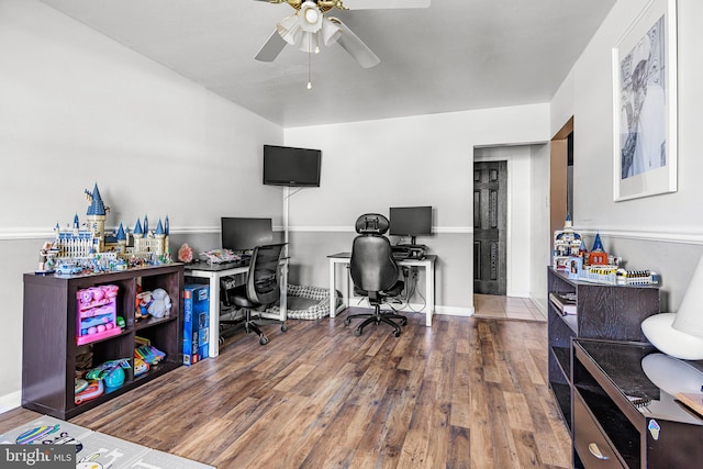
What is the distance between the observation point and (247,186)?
4.08m

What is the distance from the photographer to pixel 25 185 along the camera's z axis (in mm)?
2010

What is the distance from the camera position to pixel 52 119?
2.13 m

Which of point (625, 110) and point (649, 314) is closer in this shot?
point (649, 314)

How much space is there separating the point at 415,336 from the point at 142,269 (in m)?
2.42

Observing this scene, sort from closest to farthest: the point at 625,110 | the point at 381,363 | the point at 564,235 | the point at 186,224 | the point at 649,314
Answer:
the point at 649,314 → the point at 625,110 → the point at 564,235 → the point at 381,363 → the point at 186,224

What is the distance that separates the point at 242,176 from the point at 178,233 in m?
1.16

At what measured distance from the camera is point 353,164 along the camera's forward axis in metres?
4.49

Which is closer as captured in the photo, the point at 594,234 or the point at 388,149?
the point at 594,234

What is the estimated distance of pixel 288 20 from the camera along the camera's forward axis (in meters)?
1.74

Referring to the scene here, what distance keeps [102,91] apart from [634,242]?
3.59 metres

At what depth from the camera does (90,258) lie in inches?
82.4

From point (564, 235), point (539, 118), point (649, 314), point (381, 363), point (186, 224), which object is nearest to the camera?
point (649, 314)

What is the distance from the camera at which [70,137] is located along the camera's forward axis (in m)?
2.24

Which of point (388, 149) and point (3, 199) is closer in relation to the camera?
point (3, 199)

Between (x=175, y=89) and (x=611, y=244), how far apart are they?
3679 mm

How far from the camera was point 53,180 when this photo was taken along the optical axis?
2.14 metres

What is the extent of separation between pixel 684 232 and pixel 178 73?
372cm

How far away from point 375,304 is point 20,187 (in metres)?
2.91

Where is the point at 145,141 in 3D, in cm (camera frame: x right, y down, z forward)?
(-174, -79, 278)

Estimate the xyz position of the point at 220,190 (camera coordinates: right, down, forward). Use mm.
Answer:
(-1454, -487, 3645)

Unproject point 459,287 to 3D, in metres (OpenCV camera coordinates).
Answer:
(1.34, 0.65, 4.07)

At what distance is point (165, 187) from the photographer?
2.98 m
